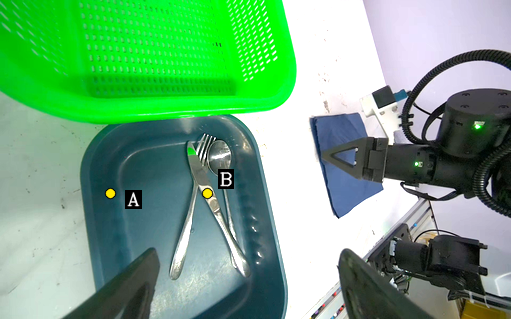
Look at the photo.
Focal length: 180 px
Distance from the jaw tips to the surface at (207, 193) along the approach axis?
Roughly 134 mm.
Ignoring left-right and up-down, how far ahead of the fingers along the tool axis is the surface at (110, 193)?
Roughly 95 mm.
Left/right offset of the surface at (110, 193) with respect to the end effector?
147 mm left.
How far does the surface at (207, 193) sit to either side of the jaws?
56 mm left.
